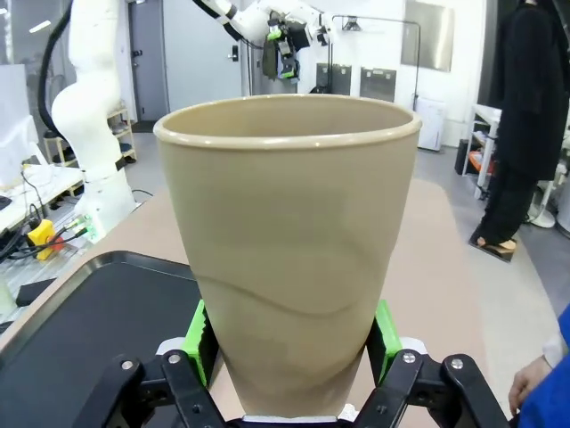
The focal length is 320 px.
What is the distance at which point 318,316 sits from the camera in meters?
0.089

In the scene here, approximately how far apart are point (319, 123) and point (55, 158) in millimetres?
3222

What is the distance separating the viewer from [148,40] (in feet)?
12.357

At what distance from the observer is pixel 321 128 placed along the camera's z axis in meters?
0.124

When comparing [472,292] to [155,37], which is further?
[155,37]

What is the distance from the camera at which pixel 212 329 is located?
122 millimetres

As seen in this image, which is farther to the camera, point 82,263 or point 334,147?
point 82,263

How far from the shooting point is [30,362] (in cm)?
26.5

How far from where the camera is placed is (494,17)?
267.1 cm

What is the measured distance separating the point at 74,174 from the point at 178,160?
117.0cm

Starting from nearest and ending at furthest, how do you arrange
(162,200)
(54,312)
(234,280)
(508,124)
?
(234,280), (54,312), (162,200), (508,124)

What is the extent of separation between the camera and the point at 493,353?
1228mm

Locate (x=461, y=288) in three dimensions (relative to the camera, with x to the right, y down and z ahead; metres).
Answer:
(0.236, 0.091, 0.394)

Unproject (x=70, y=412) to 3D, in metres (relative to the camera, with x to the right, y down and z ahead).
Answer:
(-0.216, 0.188, 0.227)

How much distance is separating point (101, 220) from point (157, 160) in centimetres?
280.1

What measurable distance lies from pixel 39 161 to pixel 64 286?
86.5 cm

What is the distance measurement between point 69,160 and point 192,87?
83.45 inches

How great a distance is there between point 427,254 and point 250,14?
0.719 metres

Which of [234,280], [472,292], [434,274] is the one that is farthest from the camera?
[434,274]

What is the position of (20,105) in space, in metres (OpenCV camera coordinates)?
(-1.031, -0.445, 0.867)

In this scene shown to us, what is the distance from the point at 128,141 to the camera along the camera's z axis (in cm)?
339.3

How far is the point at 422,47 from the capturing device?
3.064 metres

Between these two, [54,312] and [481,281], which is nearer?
[54,312]
